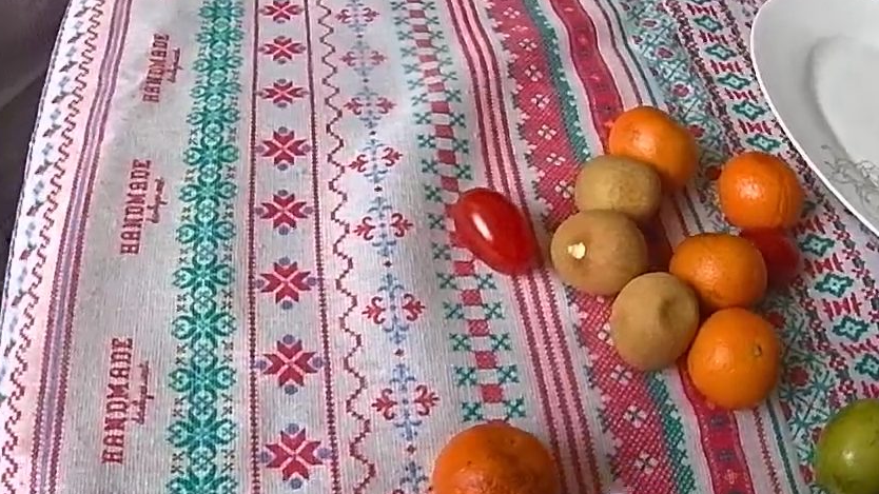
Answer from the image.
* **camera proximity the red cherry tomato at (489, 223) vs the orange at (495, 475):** the orange
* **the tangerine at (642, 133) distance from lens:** 10 inches
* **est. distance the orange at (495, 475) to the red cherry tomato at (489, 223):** 4 inches
